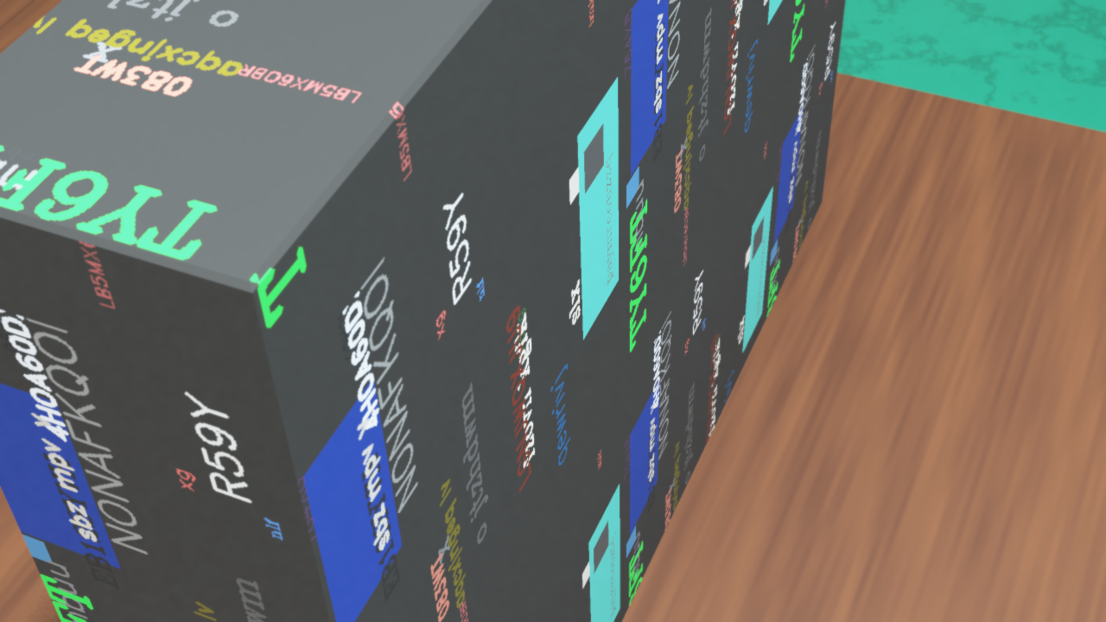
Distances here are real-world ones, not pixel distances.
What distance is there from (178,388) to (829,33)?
0.289 m

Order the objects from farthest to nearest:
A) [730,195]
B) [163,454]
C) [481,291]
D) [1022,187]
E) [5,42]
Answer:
[5,42], [1022,187], [730,195], [481,291], [163,454]

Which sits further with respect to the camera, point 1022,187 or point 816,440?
point 1022,187

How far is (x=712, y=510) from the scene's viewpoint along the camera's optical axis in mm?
410

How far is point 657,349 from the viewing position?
0.346m

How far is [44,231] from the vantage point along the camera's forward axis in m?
0.177

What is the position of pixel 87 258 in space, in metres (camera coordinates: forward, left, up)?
(0.177, 0.054, 0.006)

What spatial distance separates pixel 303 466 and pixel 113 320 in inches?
1.15

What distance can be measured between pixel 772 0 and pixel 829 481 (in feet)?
0.440

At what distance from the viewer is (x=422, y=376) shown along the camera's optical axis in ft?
0.722

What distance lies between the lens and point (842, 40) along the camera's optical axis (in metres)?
2.180

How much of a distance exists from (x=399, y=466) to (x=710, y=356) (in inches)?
7.49

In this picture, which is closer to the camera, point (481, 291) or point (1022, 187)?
point (481, 291)

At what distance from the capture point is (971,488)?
413 mm

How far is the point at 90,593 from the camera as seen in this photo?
240 mm

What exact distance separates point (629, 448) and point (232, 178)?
179 millimetres

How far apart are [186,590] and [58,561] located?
25mm

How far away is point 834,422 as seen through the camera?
43.1cm

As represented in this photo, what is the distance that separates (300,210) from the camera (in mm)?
177

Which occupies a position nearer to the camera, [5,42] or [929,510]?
[929,510]

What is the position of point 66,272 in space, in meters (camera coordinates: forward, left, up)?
(0.181, 0.057, 0.005)

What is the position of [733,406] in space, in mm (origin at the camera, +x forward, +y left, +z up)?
(437, -51, -27)

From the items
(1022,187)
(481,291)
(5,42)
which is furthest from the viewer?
(5,42)
